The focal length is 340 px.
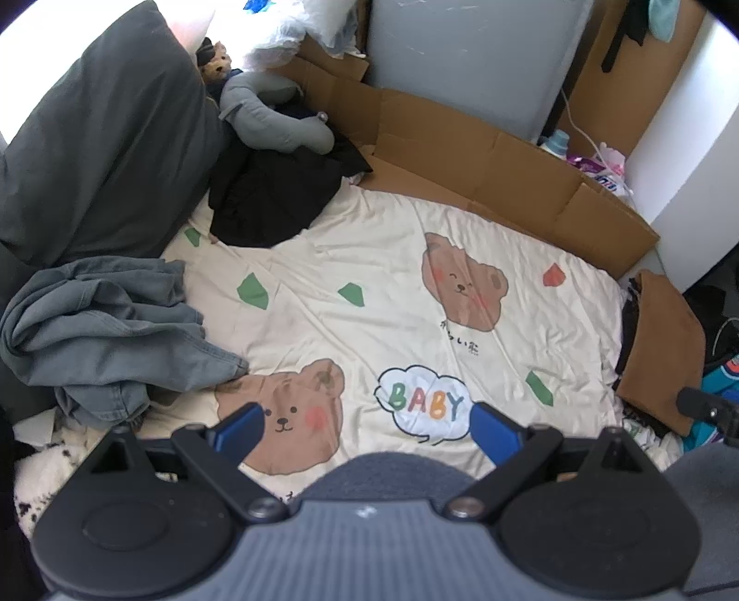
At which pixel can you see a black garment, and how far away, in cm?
[272,199], 65.6 cm

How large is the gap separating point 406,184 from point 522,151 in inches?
12.24

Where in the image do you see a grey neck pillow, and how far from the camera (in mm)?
[272, 115], 604 mm

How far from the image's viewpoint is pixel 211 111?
576mm

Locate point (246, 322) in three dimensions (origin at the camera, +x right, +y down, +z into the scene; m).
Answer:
(-0.219, 0.008, 0.585)

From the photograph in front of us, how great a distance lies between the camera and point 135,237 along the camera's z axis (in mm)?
542

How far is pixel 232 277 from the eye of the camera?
622 mm

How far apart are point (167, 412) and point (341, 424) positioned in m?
0.304

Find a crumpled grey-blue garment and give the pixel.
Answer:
(106, 333)

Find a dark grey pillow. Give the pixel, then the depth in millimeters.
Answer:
[101, 152], 400 millimeters

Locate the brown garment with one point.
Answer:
(665,352)

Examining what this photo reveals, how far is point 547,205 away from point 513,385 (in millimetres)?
445

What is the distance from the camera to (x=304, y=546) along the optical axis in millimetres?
48

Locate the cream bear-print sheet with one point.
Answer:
(369, 286)

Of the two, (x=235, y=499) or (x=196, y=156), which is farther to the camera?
(x=196, y=156)

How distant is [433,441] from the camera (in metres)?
0.527

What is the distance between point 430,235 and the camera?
2.385ft

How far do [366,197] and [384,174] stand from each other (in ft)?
0.451

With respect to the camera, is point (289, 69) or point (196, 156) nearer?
point (196, 156)

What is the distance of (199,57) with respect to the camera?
533mm

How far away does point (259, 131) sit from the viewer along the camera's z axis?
0.607 meters

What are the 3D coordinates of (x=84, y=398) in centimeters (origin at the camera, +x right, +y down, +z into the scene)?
(-43.0, 12.1, 37.3)
